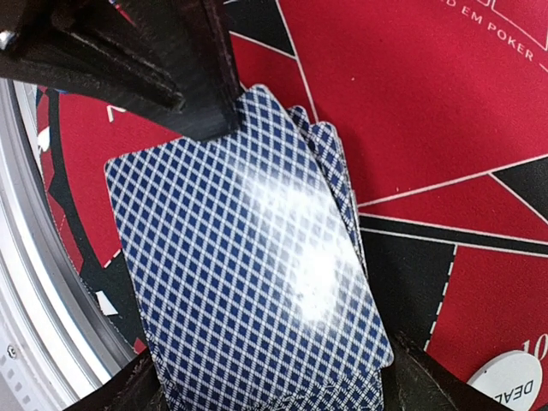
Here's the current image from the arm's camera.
(1) The top card seen at (241, 258) to pixel (25, 149), how far in metres?
Solution: Estimated: 0.187 m.
(2) camera to the top card seen at (241, 258) distance pls
Give it in metres.
Solution: I'd say 0.074 m.
(3) Pixel (494, 322) — depth in metres?
Solution: Roughly 0.086 m from the viewpoint.
(4) Could you figure out which of pixel (361, 44) and pixel (150, 236) is farther away?
Solution: It's pixel (361, 44).
(5) Determine whether pixel (496, 258) is positioned at a distance of less than 0.05 m from the camera. (Y/N)
Solution: N
(6) Distance from camera to pixel (473, 217): does it exceed 0.2 m? (Y/N)
Solution: N
(7) Which is closest to the camera between pixel (25, 149) and pixel (444, 250)?
Solution: pixel (444, 250)
(8) how far is it pixel (150, 236) to pixel (361, 44)
Give it in metres.
Solution: About 0.101 m apart.
